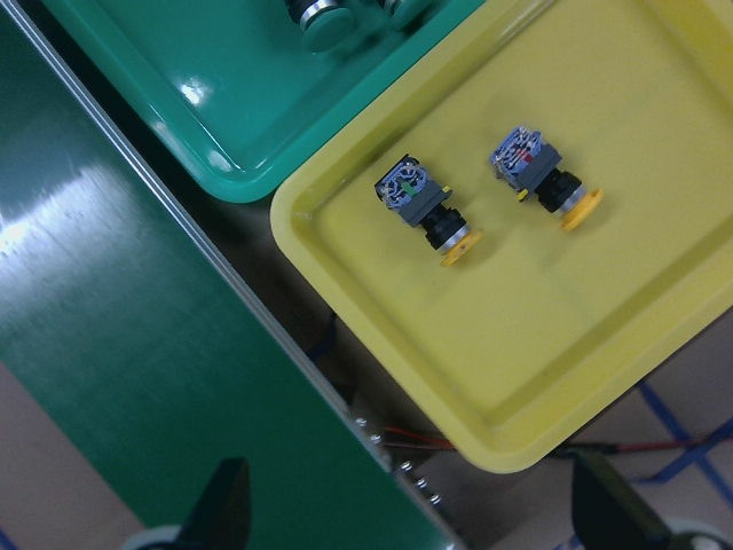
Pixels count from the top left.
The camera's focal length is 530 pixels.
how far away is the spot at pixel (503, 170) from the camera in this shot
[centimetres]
35.8 cm.

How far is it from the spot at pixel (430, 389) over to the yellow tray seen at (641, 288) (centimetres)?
17.0 cm.

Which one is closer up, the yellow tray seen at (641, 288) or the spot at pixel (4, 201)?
The spot at pixel (4, 201).

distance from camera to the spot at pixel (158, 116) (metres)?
0.359 m.

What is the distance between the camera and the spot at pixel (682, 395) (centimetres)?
38.8 cm.

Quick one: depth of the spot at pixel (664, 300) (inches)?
14.9 in.

